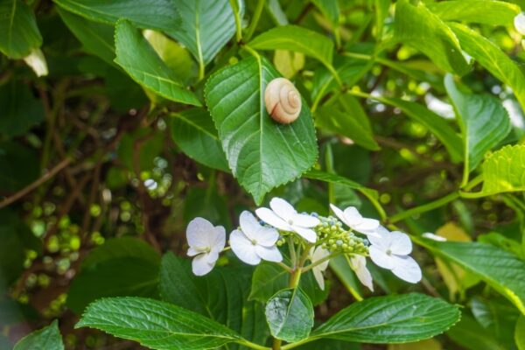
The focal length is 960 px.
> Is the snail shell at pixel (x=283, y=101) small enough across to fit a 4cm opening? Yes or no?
yes
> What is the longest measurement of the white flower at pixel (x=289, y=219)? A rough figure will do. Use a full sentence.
The object referred to as the white flower at pixel (x=289, y=219) is roughly 3cm long.
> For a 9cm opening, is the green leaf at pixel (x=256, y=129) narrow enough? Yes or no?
yes
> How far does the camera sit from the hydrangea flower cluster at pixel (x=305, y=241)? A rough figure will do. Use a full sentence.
The hydrangea flower cluster at pixel (x=305, y=241) is at a depth of 51cm.
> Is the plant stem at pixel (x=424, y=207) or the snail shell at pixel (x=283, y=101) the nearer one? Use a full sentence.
Comparing the plant stem at pixel (x=424, y=207) and the snail shell at pixel (x=283, y=101), the smaller distance from the camera belongs to the snail shell.
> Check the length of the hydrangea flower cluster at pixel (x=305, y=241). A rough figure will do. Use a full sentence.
The physical length of the hydrangea flower cluster at pixel (x=305, y=241) comes to roughly 12cm.
